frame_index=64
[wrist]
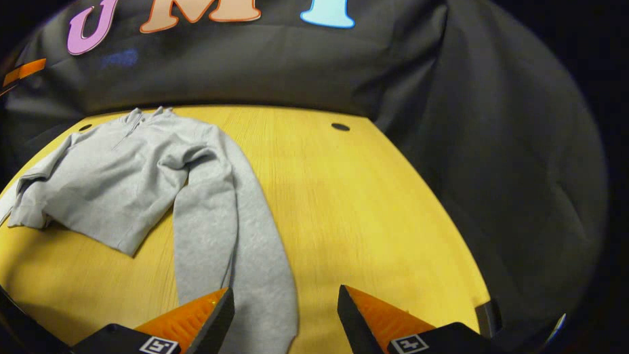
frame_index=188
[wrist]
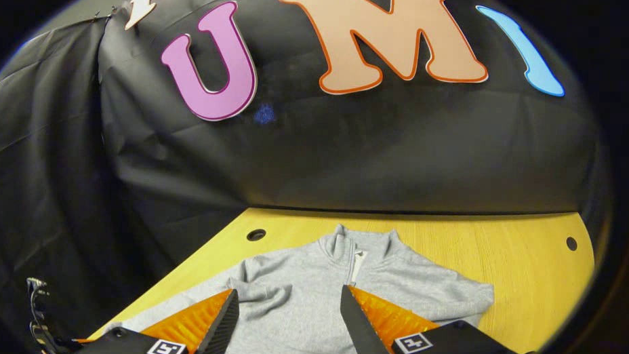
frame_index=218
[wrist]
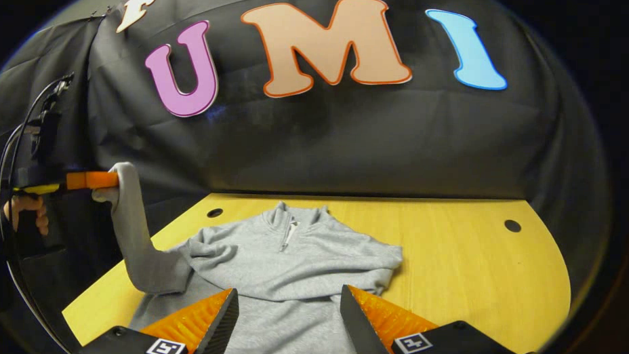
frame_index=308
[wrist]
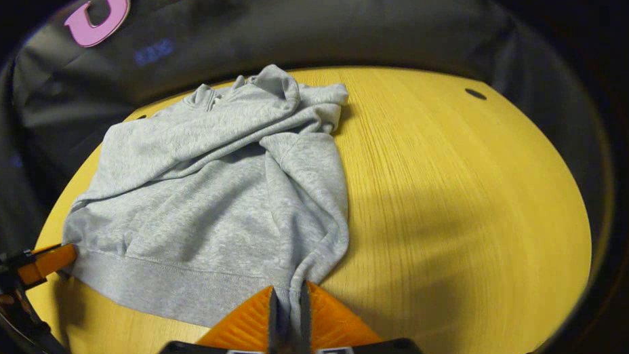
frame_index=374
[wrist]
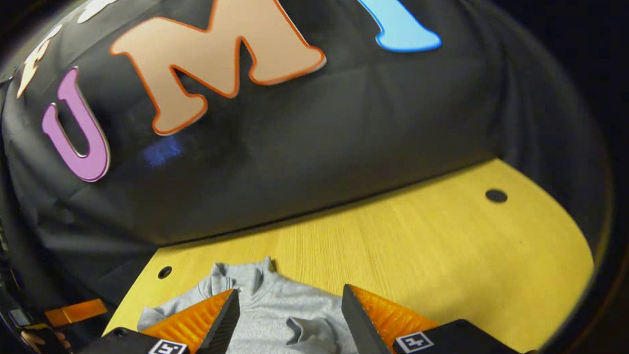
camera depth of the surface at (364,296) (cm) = 11.2
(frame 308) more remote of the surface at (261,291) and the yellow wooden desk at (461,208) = yellow wooden desk at (461,208)
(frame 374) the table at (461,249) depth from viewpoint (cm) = 27.7
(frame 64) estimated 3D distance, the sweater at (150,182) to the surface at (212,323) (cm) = 27.7
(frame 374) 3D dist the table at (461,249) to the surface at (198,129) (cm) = 48.5
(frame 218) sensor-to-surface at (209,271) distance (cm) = 32.2
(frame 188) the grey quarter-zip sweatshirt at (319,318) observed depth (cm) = 24.9
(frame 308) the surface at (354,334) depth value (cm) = 7.3
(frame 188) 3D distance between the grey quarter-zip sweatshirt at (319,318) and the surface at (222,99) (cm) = 52.1
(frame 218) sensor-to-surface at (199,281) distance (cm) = 31.4
